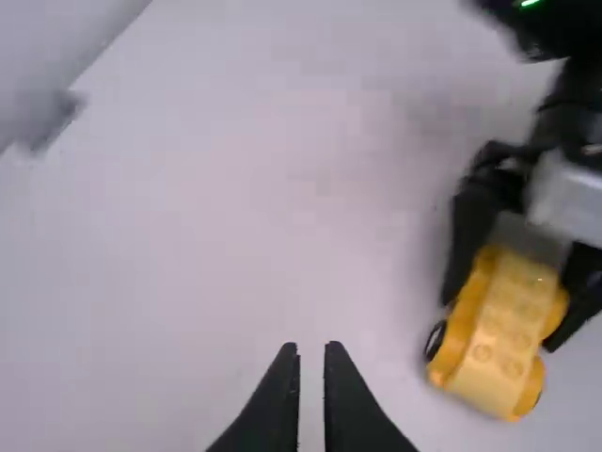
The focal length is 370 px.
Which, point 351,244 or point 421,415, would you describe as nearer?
point 421,415

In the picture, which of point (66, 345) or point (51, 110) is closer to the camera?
point (66, 345)

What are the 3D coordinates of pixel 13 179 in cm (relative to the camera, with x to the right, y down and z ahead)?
(-24.3, -4.1, 29.9)

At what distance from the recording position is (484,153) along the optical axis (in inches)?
8.02

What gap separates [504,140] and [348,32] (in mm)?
181

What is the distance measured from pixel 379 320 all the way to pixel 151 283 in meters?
0.160

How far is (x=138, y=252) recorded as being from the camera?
26.9cm

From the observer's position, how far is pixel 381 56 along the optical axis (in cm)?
34.3

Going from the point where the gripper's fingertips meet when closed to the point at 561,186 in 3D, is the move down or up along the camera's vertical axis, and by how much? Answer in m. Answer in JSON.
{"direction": "up", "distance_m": 0.051}

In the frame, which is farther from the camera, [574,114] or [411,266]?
[411,266]

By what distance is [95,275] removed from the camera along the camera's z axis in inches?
10.32

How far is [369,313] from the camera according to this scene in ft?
0.808

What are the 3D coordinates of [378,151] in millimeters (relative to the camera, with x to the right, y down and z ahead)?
(57, -64, 299)

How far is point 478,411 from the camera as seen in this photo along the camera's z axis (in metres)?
0.220

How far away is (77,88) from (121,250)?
182 mm

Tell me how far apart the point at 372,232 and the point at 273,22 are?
24.7 centimetres

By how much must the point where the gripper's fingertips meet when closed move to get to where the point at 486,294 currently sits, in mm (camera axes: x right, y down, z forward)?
(102, 3, 117)

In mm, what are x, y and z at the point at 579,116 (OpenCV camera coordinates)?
(141, -59, 190)

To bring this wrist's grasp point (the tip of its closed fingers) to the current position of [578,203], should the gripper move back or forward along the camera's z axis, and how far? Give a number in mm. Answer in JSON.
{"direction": "forward", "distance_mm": 47}

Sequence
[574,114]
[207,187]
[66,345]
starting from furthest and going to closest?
[207,187], [66,345], [574,114]

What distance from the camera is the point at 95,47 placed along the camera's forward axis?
0.371 meters

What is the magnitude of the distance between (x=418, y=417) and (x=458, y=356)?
0.161 ft

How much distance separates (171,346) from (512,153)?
23.6 centimetres

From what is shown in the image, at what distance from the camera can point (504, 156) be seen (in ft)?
0.651

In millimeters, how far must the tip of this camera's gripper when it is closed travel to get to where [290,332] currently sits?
151

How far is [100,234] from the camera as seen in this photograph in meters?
0.276

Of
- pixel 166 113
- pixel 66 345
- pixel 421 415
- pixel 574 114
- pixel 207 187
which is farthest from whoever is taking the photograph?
pixel 166 113
